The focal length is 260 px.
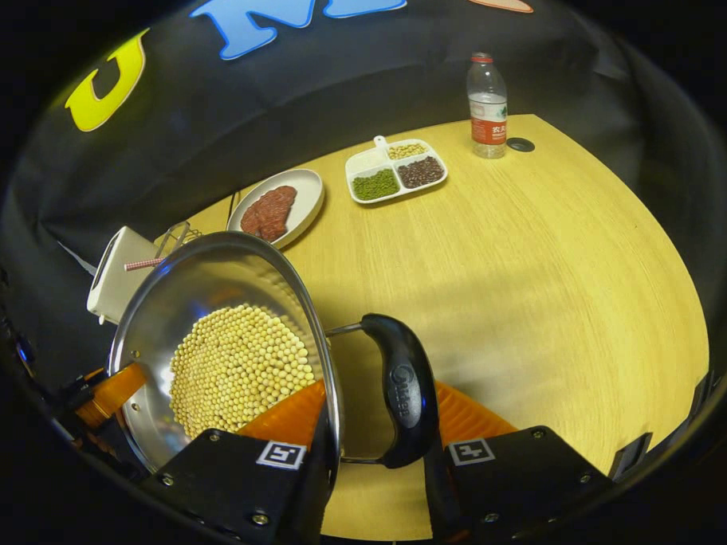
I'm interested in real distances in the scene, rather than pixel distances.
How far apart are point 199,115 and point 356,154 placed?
1.141 ft

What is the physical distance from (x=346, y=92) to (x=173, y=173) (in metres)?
0.443

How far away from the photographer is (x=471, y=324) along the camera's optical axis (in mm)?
240

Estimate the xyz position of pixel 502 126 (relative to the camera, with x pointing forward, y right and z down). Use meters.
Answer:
(0.289, 0.213, -0.259)

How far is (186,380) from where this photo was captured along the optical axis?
0.188 m

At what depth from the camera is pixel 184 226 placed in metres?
0.371

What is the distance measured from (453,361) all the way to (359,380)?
100 mm

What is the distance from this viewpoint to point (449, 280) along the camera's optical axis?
10.83 inches

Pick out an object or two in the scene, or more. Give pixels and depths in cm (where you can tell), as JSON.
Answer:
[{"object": "pot", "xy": [210, 276], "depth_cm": 20.4}, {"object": "divided dish", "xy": [371, 160], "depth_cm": 42.3}, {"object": "water bottle", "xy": [488, 108]}]

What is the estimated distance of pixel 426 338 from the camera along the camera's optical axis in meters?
0.249

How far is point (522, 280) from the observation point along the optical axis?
9.54 inches

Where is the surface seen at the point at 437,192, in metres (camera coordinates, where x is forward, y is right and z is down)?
(0.351, 0.109, -0.136)

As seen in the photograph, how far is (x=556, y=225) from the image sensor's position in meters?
0.256

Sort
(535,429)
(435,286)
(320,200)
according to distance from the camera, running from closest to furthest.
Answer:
1. (535,429)
2. (435,286)
3. (320,200)

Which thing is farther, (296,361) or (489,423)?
(296,361)

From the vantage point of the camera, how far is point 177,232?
15.21 inches

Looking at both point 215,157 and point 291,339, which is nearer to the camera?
point 291,339

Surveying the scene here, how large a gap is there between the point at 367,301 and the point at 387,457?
8.56 inches
